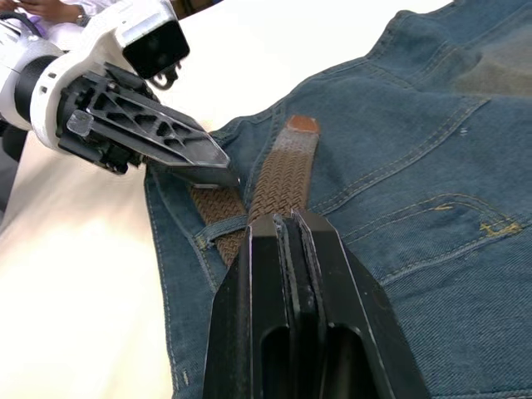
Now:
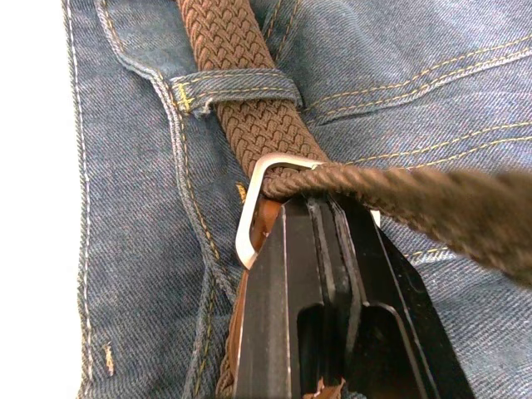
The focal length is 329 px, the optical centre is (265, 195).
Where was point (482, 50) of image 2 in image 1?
[379, 168]
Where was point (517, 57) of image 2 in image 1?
[401, 168]
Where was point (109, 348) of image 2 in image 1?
[185, 372]
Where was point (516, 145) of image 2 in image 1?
[396, 225]
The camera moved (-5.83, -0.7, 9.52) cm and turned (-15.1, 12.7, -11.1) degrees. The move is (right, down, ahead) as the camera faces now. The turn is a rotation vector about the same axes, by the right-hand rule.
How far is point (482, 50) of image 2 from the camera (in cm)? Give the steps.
Match in image 1: (379, 168)
Lens distortion: small
With the camera's turn undone = (379, 168) rotated by (15.1, -12.7, 11.1) degrees = (317, 97)
Shift in x = 317 − 482 = -165 px
Pixels from centre = 317 − 265 = 52 px
Depth = (focal length × move right − pixels from centre × move ahead) ÷ shift = (329 × (-5.83) − 52 × 9.52) ÷ (-165) = (-1918.07 − 495.04) ÷ (-165) = -2413.11 ÷ (-165) = 14.6 cm
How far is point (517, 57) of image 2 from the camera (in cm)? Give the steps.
Match in image 1: (401, 168)
Lens distortion: small
With the camera's turn undone = (401, 168) rotated by (15.1, -12.7, 11.1) degrees = (337, 102)
Shift in x = 337 − 517 = -180 px
Pixels from centre = 337 − 265 = 72 px
Depth = (focal length × move right − pixels from centre × move ahead) ÷ shift = (329 × (-5.83) − 72 × 9.52) ÷ (-180) = (-1918.07 − 685.44) ÷ (-180) = -2603.51 ÷ (-180) = 14.5 cm
